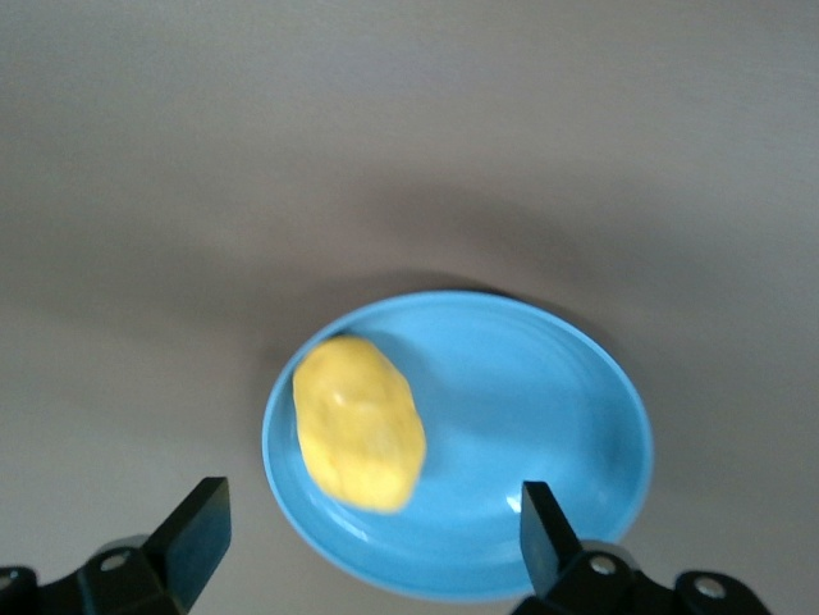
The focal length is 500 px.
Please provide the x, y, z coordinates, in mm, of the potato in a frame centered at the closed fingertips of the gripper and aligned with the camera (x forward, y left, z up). (54, 12, 10)
